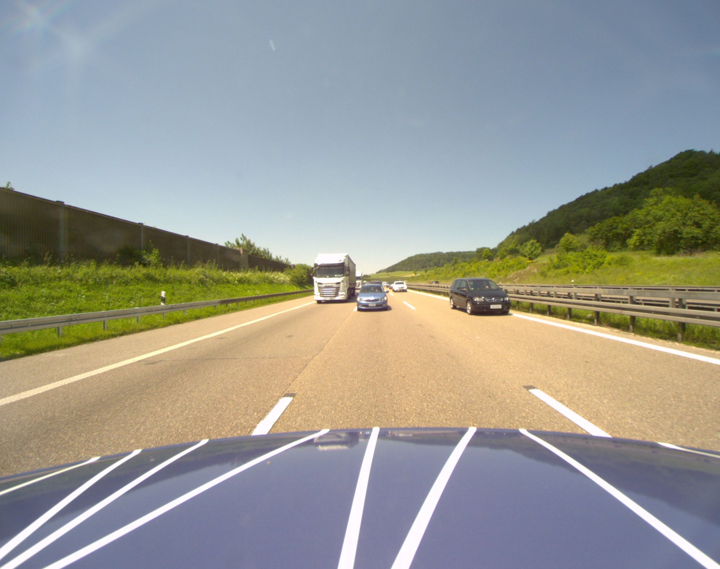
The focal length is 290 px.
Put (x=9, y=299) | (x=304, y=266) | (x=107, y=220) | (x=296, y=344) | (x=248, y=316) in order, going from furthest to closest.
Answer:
1. (x=304, y=266)
2. (x=107, y=220)
3. (x=248, y=316)
4. (x=9, y=299)
5. (x=296, y=344)

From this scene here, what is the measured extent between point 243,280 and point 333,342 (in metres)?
24.3

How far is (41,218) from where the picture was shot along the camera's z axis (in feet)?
46.6

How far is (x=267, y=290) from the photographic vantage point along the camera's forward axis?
32.9 m

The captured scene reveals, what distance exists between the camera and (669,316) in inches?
250

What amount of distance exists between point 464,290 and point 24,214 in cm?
2003

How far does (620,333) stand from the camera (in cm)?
813

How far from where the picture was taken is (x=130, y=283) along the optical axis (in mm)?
16426

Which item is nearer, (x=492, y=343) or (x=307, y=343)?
(x=492, y=343)

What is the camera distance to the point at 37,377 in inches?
236

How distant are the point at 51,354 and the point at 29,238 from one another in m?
9.79

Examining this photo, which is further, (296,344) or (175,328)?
(175,328)

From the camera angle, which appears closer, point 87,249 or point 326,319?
point 326,319

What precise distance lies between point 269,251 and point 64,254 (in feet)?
132

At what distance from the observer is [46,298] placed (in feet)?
38.2

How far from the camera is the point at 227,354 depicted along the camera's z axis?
23.8ft

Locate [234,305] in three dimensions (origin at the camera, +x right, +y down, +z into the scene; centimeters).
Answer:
(-807, 135, 1913)

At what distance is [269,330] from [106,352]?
441 cm

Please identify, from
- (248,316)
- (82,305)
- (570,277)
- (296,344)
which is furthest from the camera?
(570,277)

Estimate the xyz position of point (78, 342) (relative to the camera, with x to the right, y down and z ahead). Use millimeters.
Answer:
(-8159, 1691, 8843)

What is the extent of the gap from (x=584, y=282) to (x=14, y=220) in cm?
5258

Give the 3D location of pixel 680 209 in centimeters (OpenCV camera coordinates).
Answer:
(5324, -1237, 4418)

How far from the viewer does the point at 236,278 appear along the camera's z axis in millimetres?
28289
